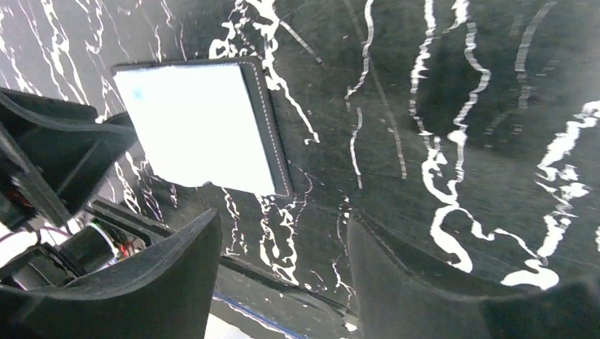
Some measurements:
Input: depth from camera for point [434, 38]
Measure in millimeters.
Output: That's 155 millimeters.
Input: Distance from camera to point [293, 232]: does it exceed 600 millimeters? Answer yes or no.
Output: no
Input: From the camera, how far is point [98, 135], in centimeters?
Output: I'd estimate 23.1 centimeters.
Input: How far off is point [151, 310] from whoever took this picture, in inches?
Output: Estimated at 2.8 inches.
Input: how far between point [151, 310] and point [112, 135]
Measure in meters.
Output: ~0.205 meters
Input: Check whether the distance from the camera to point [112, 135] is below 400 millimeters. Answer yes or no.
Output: yes
